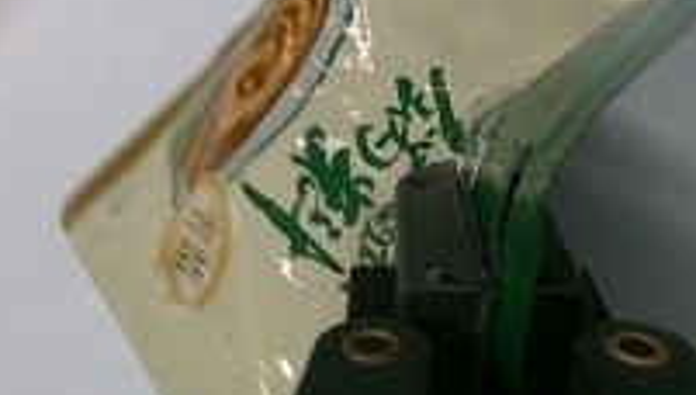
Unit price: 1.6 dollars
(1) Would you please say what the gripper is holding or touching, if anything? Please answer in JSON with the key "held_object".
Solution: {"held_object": "a glossy cream plastic package with green lettering"}
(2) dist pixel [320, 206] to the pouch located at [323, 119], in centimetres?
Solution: 2.0 cm
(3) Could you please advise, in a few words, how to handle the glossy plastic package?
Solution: Grip gently; avoid tearing it.
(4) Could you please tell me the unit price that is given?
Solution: The unit price is 1.6 dollars.
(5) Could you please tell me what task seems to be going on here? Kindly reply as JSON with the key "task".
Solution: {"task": "gripping a plastic food package"}
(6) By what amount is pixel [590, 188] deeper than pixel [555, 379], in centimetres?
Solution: 7.1 cm
